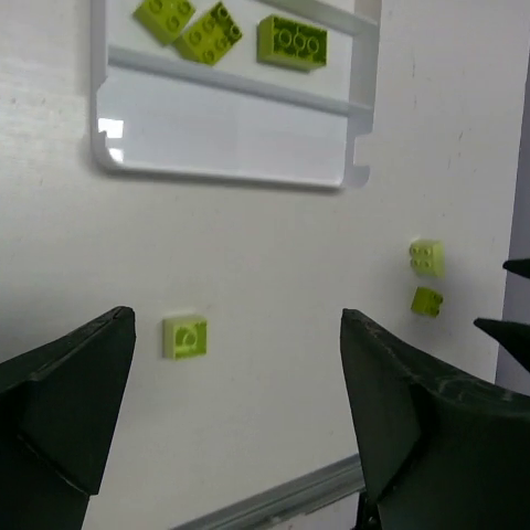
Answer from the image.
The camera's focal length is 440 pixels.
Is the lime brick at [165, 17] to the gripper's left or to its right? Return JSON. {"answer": "left"}
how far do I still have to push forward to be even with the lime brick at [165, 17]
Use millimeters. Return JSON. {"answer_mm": 260}
